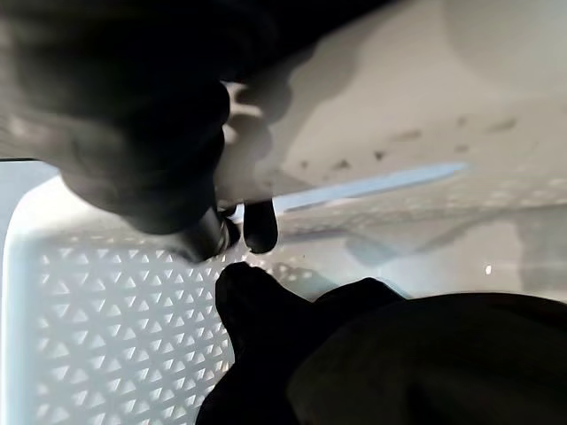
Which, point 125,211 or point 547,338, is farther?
point 547,338

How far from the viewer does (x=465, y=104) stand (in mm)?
75

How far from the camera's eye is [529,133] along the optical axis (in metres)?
0.087

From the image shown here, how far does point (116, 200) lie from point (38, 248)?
0.110m

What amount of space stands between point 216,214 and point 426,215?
0.527 feet

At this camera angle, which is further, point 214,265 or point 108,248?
point 214,265

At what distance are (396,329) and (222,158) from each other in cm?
10.1

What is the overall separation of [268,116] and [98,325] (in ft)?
0.528

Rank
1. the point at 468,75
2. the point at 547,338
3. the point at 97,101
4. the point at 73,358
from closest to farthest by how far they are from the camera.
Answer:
the point at 97,101
the point at 468,75
the point at 547,338
the point at 73,358

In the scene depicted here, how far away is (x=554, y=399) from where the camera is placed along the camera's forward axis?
81 mm

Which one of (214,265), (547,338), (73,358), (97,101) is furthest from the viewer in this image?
(214,265)

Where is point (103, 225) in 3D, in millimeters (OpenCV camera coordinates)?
(-90, 0, 151)

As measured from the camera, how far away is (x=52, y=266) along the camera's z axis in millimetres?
147

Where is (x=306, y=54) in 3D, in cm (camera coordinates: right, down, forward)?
(0.9, -4.3, 7.0)

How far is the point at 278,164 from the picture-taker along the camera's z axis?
10.4 cm

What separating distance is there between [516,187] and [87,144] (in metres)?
0.174

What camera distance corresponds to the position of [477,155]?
101mm

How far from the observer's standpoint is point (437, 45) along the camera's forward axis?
0.064 meters

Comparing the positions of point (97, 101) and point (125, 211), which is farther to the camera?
point (125, 211)

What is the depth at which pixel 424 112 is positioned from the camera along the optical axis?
0.256ft

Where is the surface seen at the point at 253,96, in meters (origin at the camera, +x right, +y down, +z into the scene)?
(-0.005, -0.037, 0.079)

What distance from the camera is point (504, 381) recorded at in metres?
0.091

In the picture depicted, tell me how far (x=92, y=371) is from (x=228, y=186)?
14.4 cm
